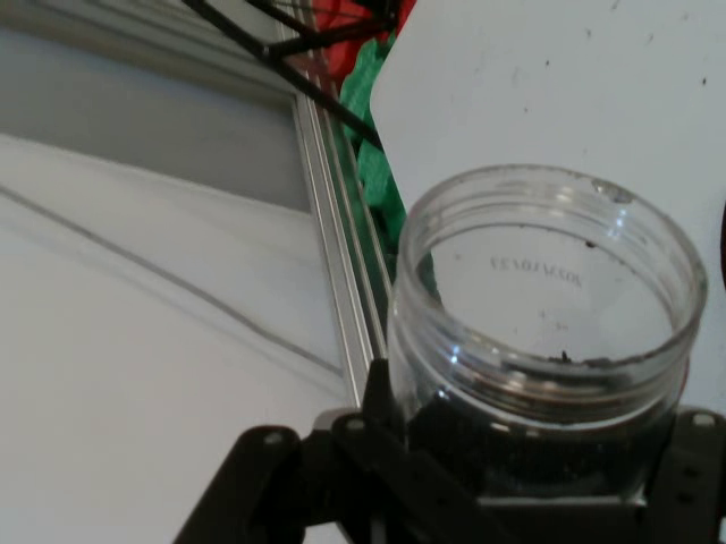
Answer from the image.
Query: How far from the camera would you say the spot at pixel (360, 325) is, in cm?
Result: 74.8
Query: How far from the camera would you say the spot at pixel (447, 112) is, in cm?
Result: 64.4
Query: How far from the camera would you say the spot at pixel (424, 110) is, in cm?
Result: 68.5
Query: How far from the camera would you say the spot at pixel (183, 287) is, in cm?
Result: 77.0
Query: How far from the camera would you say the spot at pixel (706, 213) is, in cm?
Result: 37.6
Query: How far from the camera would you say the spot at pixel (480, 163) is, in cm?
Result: 57.8
